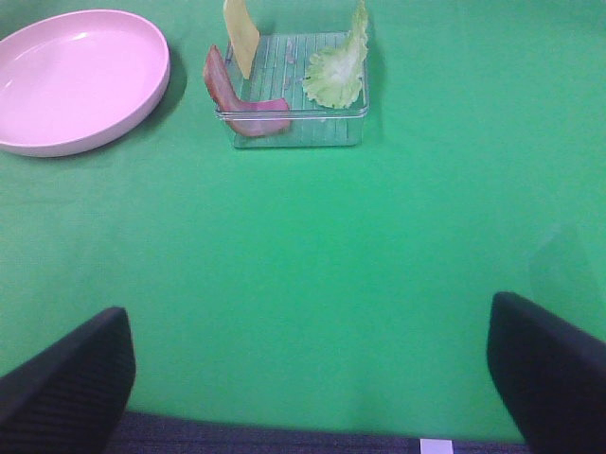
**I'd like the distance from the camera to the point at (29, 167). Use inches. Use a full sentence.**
The z-distance from the camera to the point at (29, 167) is 18in.

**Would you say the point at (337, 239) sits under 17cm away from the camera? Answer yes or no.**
no

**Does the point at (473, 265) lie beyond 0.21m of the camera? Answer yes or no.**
yes

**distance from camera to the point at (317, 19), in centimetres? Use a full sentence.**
From where the picture was taken, the point at (317, 19) is about 55cm away.

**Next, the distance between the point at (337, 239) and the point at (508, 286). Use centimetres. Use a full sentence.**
The distance separating the point at (337, 239) and the point at (508, 286) is roughly 13cm.

